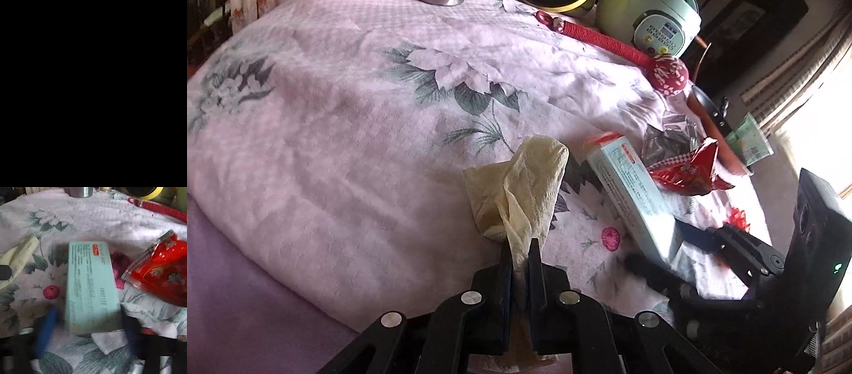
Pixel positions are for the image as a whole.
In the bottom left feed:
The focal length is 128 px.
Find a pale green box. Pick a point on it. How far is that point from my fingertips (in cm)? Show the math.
Where the fingertips would meet: at (89, 310), depth: about 12.9 cm
Pale green box: at (91, 286), depth: about 11.5 cm
Forward = object depth - fingertip depth = 11.5 - 12.9 = -1.4 cm
Right of the fingertips: about 0.2 cm
Down from the fingertips: about -2.6 cm
Distance = sqrt(forward^2 + right^2 + down^2) = sqrt((-1.4)^2 + 0.2^2 + (-2.6)^2) = 3.0 cm
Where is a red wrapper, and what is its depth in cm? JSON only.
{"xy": [170, 272], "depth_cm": 12.1}
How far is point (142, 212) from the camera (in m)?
0.277
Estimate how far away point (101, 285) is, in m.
0.117
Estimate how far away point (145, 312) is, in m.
0.122
